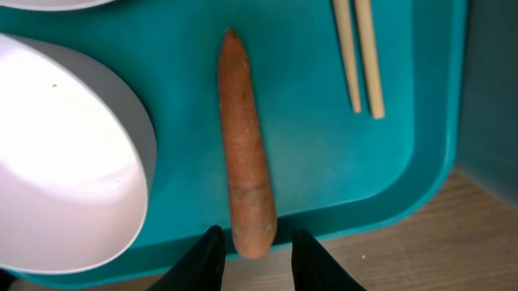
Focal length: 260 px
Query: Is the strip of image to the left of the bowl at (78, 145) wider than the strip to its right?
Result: No
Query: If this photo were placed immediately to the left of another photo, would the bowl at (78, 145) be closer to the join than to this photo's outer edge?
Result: No
